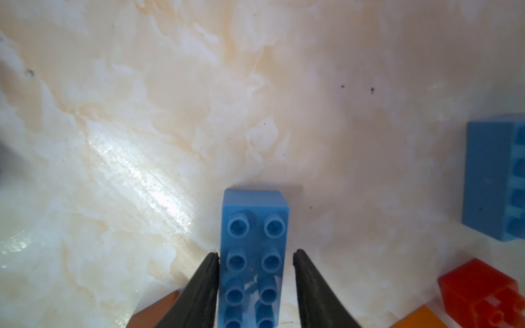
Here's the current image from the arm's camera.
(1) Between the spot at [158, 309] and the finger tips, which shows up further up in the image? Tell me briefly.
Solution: The finger tips are further up in the image.
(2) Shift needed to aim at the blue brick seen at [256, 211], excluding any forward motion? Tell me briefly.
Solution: About 0.1 centimeters left and 3.1 centimeters up.
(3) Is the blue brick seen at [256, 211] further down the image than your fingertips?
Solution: No.
